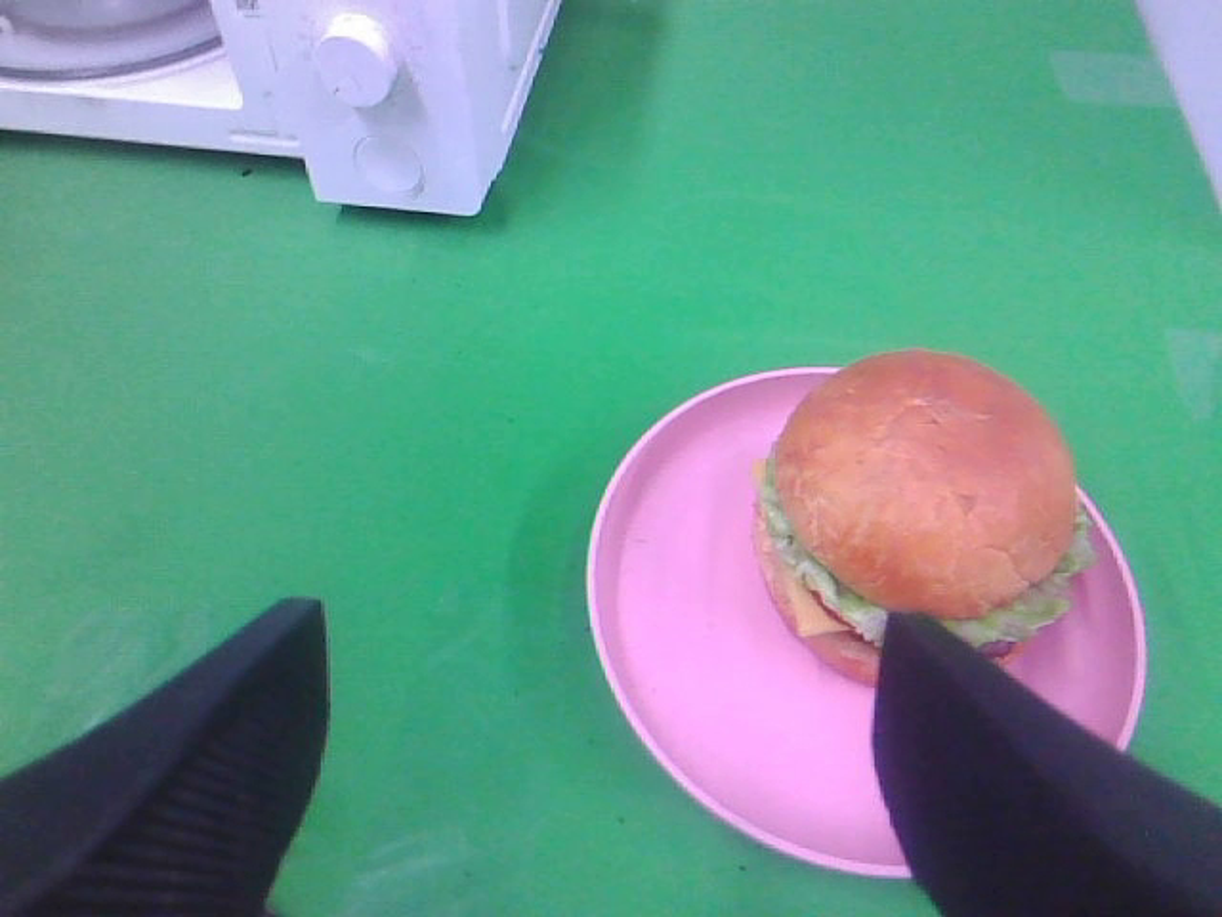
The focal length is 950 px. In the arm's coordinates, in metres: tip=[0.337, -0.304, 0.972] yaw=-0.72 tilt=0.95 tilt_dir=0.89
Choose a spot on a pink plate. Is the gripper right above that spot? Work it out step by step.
Pink plate: pixel (707, 652)
Spot straight below the gripper: (635, 910)
Gap right in the image ≈ 0.029 m
Gap up in the image ≈ 0.082 m
Image right, in the arm's axes = (cos(yaw), sin(yaw)) = (cos(-0.72), sin(-0.72)) = (0.752, -0.659)
Image up, in the arm's axes = (-sin(yaw), cos(yaw)) = (0.659, 0.752)
Move = gap right × image right + gap up × image up = 0.029 × (0.752, -0.659) + 0.082 × (0.659, 0.752) = (0.076, 0.043) m
Target = tip + move = (0.337, -0.304) + (0.076, 0.043) = (0.413, -0.261) m
Length of the move = √(0.076² + 0.043²) = 0.087 m
Lined up (within 0.02 m)? 0.087 ≥ 0.02, so no
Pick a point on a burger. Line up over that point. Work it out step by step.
Burger: pixel (921, 505)
Spot straight below the gripper: (635, 910)
Gap right in the image ≈ 0.089 m
Gap up in the image ≈ 0.095 m
Image right, in the arm's axes = (cos(yaw), sin(yaw)) = (cos(-0.72), sin(-0.72)) = (0.752, -0.659)
Image up, in the arm's axes = (-sin(yaw), cos(yaw)) = (0.659, 0.752)
Move = gap right × image right + gap up × image up = 0.089 × (0.752, -0.659) + 0.095 × (0.659, 0.752) = (0.130, 0.013) m
Target = tip + move = (0.337, -0.304) + (0.130, 0.013) = (0.467, -0.291) m
Length of the move = √(0.130² + 0.013²) = 0.131 m
Lined up to begin with (within 0.02 m)? 0.131 ≥ 0.02, so no
